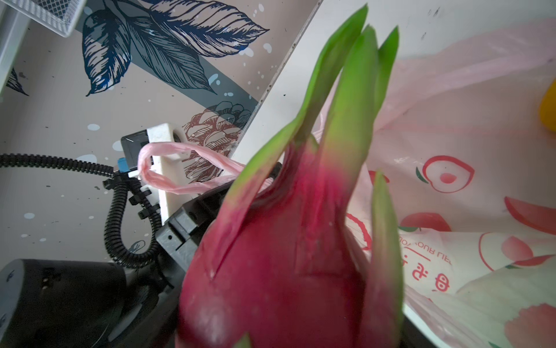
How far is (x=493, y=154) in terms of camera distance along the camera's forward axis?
0.769 ft

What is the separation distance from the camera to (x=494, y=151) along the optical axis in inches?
9.21

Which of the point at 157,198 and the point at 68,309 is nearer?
the point at 68,309

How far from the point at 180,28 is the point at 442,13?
44.0 centimetres

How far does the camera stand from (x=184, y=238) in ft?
0.477

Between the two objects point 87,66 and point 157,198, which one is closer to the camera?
point 157,198

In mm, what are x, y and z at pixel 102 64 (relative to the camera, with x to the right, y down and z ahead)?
(-292, -166, 325)

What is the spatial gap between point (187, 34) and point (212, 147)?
0.805 ft

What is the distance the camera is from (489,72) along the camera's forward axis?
252mm

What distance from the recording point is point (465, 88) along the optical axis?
0.862 feet

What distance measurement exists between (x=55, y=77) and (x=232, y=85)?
0.995 feet

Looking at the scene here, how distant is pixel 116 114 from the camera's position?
14.57 inches

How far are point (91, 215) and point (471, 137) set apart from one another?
27.59 inches

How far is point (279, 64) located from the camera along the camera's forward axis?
21.04 inches

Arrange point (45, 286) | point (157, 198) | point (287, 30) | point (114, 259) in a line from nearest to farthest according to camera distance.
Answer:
point (45, 286), point (114, 259), point (157, 198), point (287, 30)

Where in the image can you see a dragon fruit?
[280,255]

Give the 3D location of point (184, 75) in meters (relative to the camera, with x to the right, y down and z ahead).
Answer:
(-0.195, -0.186, 0.407)

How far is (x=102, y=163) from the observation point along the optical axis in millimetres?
396
